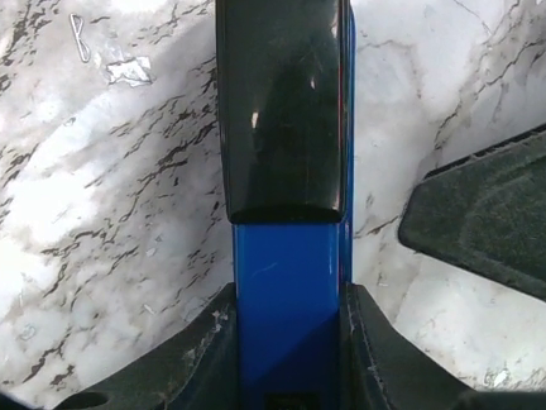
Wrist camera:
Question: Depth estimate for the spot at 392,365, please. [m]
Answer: 0.086 m.

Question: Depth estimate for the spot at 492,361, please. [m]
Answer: 0.197 m.

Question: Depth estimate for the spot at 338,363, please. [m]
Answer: 0.122 m.

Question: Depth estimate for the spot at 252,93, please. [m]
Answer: 0.110 m.

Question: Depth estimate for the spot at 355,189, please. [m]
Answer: 0.177 m.

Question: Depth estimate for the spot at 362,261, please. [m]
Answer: 0.178 m.

